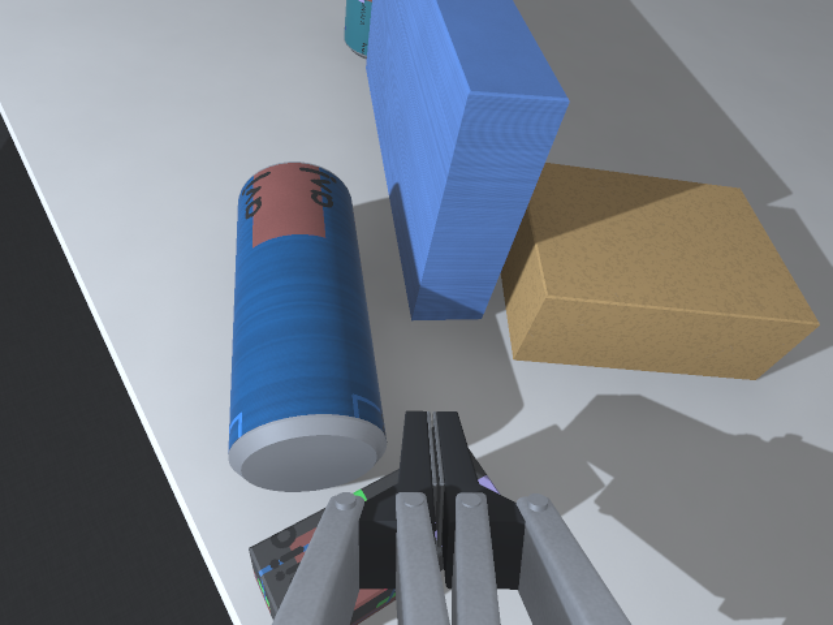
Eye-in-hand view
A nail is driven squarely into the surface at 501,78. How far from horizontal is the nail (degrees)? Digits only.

90

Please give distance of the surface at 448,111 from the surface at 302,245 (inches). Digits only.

2.9

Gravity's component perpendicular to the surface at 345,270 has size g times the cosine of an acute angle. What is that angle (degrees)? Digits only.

40

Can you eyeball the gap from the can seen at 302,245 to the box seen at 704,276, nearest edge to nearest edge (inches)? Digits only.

2.8

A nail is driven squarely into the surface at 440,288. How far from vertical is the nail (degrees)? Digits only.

90

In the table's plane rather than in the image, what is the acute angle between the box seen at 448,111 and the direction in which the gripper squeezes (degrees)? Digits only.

82

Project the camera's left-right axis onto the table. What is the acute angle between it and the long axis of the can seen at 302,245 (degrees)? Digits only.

80

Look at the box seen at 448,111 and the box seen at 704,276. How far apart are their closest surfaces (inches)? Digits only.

0.5

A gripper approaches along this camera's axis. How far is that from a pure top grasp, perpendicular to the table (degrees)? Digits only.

40

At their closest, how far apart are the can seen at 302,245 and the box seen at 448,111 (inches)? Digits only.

1.0

